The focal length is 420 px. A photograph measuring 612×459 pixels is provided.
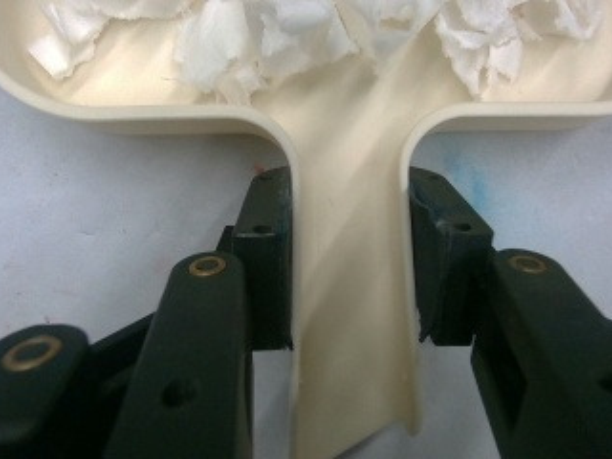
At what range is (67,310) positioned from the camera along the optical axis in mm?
112

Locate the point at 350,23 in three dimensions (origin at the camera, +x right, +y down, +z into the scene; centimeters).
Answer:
(1.0, -4.5, 9.0)

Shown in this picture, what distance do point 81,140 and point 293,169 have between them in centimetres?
6.6

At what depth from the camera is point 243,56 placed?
0.09 m

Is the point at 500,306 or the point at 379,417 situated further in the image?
the point at 379,417

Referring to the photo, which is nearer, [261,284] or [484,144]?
[261,284]

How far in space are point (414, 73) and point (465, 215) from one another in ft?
0.14

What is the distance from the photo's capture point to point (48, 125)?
0.12m

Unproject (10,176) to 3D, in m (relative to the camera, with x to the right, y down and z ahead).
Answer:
(-0.080, -0.014, 0.115)

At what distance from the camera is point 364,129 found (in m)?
0.10

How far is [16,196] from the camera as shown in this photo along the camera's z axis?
11.5 cm

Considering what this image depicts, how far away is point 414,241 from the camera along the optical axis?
8.4cm

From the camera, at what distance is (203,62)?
94 mm

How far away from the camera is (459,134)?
0.11 m

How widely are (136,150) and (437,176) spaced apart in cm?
7.9

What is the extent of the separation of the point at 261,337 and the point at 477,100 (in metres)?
0.07

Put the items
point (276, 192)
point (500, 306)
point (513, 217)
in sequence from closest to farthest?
1. point (500, 306)
2. point (276, 192)
3. point (513, 217)
